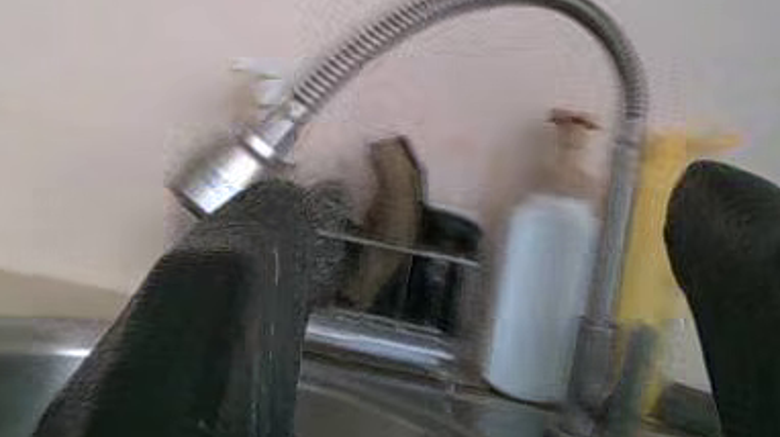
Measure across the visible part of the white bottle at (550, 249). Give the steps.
Physical span ~ 18.9 cm
Edges: (519, 399), (578, 115)
Span in the image = sqrt((578 - 519)**2 + (399 - 115)**2) = 290 px
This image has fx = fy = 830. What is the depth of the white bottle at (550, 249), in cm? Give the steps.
Depth = focal length * physical span / span in the image = 830 * 18.9 / 290 = 54.1 cm
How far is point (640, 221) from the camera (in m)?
0.536
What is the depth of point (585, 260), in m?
0.529
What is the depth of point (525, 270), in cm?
53.7
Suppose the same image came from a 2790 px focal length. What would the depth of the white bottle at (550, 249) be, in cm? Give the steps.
Depth = focal length * physical span / span in the image = 2790 * 18.9 / 290 = 181.8 cm
